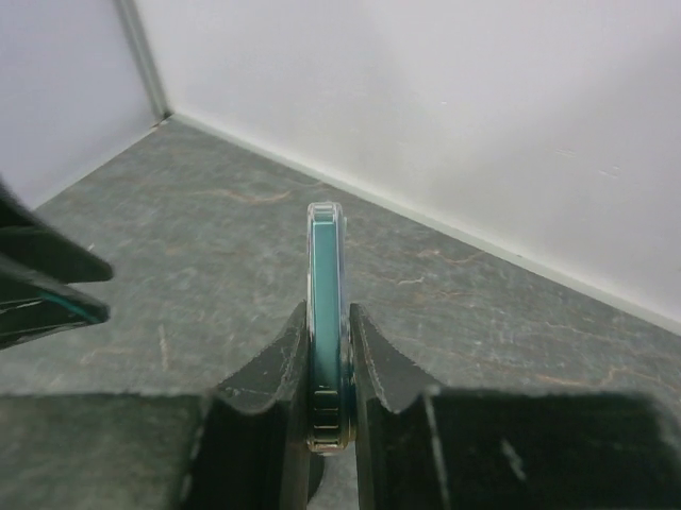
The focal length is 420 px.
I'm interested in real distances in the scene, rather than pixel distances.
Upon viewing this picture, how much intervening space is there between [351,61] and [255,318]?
15.63 inches

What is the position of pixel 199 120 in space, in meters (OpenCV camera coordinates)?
(-0.294, -0.286, 0.874)

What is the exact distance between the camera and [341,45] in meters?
0.600

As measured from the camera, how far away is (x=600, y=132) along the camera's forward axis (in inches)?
19.37

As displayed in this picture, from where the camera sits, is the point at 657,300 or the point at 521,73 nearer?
the point at 521,73

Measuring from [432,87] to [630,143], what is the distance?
0.824 feet

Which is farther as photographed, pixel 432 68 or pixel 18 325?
pixel 432 68

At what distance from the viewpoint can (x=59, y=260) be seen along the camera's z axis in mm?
312

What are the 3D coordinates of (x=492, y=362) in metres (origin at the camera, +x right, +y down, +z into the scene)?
(0.201, 0.140, 0.542)

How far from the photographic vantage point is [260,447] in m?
0.050

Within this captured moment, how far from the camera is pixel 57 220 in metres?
0.684

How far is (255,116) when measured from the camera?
789 millimetres

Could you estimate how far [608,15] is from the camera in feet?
1.375

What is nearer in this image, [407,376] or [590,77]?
[407,376]

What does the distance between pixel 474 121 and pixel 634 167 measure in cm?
20.2

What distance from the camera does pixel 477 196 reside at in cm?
64.4

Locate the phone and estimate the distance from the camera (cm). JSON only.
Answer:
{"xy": [326, 267], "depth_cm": 11.9}

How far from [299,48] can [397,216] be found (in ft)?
1.009
